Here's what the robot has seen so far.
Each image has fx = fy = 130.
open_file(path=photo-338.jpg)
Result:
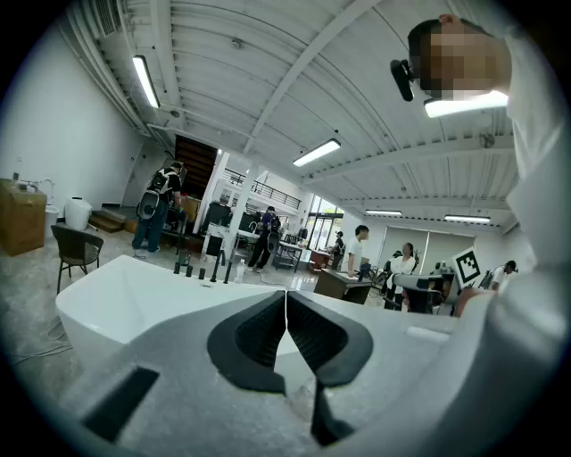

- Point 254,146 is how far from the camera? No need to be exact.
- About 2.9 metres.
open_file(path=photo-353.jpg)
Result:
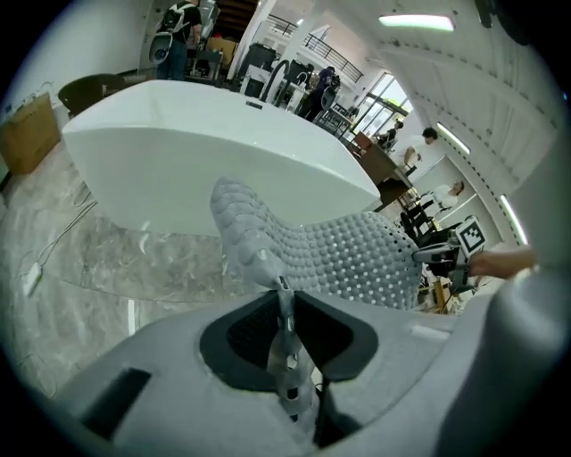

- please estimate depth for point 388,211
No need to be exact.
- About 2.6 metres.
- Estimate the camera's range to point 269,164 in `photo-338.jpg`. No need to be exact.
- About 3.4 metres.
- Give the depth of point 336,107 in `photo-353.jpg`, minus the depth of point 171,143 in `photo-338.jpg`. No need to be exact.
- 0.7 metres.
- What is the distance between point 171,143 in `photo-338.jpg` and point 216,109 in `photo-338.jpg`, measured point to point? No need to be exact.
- About 2.4 metres.
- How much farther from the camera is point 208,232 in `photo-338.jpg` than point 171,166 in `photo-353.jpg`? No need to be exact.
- 2.2 metres.
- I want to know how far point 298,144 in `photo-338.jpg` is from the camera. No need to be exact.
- About 2.4 metres.
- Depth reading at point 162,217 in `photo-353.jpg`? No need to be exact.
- About 0.5 metres.
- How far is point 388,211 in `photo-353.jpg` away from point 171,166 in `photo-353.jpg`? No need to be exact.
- About 3.5 metres.
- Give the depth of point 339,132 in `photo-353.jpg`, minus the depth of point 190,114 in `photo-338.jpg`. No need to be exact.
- 1.1 metres.
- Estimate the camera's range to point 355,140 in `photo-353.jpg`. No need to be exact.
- About 3.2 metres.
